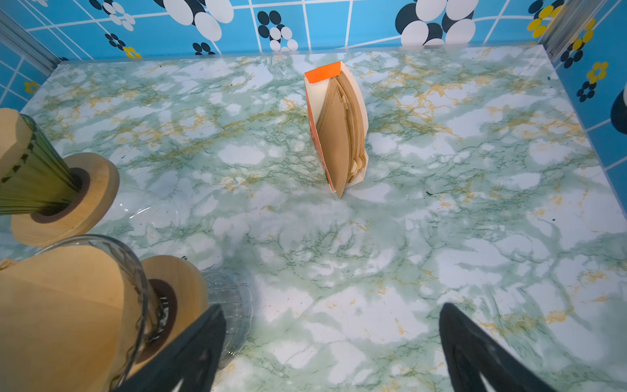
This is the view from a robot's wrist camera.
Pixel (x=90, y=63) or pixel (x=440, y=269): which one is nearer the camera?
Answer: pixel (x=440, y=269)
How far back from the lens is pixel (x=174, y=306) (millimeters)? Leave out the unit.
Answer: 186
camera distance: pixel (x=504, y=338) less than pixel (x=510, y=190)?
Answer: yes
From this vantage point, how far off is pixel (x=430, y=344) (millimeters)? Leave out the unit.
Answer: 247
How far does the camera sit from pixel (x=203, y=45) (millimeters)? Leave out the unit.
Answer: 522
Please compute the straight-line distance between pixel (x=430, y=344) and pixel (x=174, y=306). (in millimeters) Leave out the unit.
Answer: 262
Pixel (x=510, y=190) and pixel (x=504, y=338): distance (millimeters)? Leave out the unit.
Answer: 180
